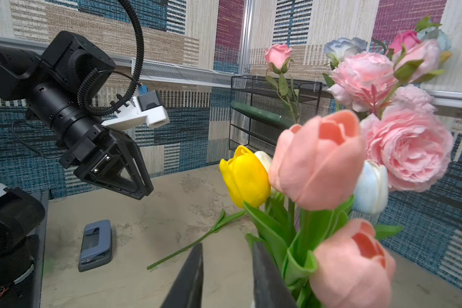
What tool-frame translation puts the tip on the bloom at column 320, row 154?
3.4 cm to the right; 4.9 cm up; 0.6 cm forward
How far ahead of your fingertips is the yellow tulip, counting only the way the gripper faces?
6.3 cm
State the lateral offset of the yellow tulip with respect to the gripper tips.
1.1 cm to the right
